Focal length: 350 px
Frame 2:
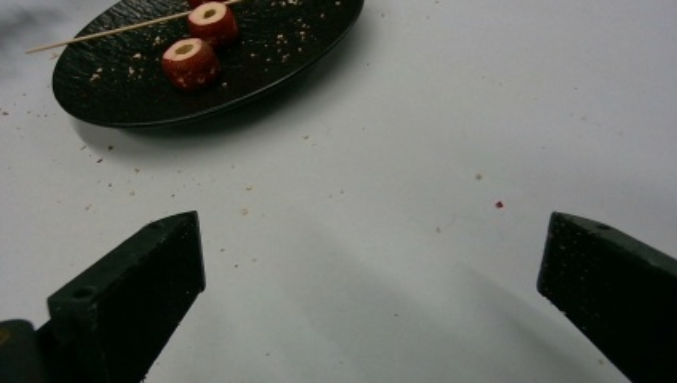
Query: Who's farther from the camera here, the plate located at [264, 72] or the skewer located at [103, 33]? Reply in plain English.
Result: Of the plate located at [264, 72] and the skewer located at [103, 33], the camera is farther from the skewer.
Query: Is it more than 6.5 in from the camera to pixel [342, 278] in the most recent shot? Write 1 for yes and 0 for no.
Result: 0
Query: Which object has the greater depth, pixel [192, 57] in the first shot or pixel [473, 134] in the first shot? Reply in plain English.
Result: Of pixel [192, 57] in the first shot and pixel [473, 134] in the first shot, the more remote from the camera is pixel [192, 57] in the first shot.
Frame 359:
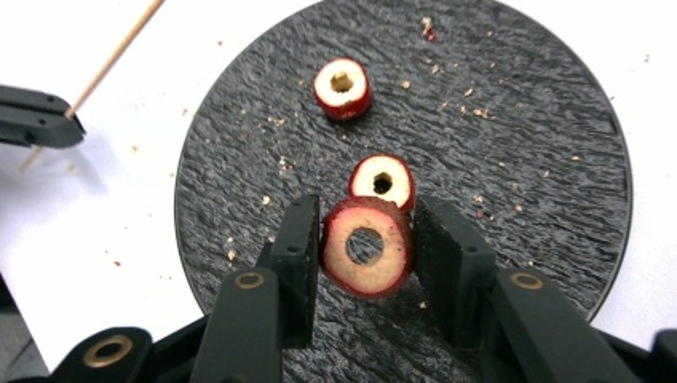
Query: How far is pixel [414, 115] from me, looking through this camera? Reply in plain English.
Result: Pixel [414, 115] lies at roughly 7.1 in from the camera.
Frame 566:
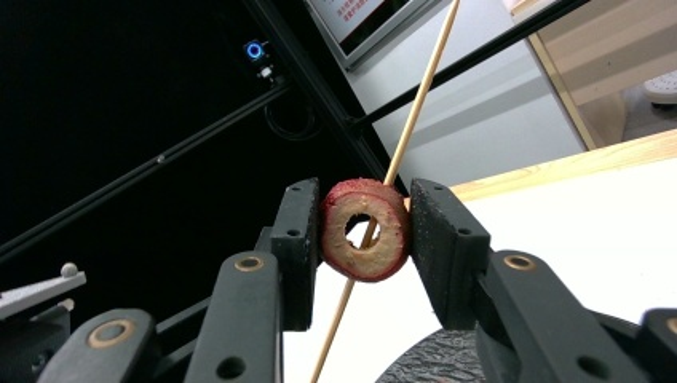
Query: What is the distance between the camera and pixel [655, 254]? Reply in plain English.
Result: In camera coordinates, pixel [655, 254] has a depth of 9.0 in.
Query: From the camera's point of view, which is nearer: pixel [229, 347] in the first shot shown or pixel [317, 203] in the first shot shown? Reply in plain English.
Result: Comparing pixel [229, 347] in the first shot shown and pixel [317, 203] in the first shot shown, the smaller distance from the camera belongs to pixel [229, 347] in the first shot shown.
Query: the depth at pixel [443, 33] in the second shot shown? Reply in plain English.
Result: Seen from the camera, pixel [443, 33] in the second shot shown lies at a depth of 7.1 in.
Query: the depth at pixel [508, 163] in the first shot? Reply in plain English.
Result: In camera coordinates, pixel [508, 163] in the first shot has a depth of 5.8 in.
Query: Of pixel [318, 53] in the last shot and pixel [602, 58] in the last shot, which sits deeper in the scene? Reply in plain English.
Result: From the camera's viewpoint, the farther of pixel [318, 53] in the last shot and pixel [602, 58] in the last shot is pixel [318, 53] in the last shot.
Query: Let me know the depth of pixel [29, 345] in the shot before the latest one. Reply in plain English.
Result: The camera's distance to pixel [29, 345] in the shot before the latest one comes out to 8.1 in.
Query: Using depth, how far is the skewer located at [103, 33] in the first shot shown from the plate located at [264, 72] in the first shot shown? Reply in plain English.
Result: The plate located at [264, 72] in the first shot shown lies at a distance from the skewer located at [103, 33] in the first shot shown of about 5.9 in.
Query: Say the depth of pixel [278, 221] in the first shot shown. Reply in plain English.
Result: The estimated depth of pixel [278, 221] in the first shot shown from the camera is 5.9 in.
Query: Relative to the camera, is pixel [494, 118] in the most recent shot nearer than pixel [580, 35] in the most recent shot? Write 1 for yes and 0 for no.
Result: 0
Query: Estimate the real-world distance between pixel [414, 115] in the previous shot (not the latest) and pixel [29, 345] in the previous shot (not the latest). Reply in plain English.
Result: The distance from pixel [414, 115] in the previous shot (not the latest) to pixel [29, 345] in the previous shot (not the latest) is 10.3 in.
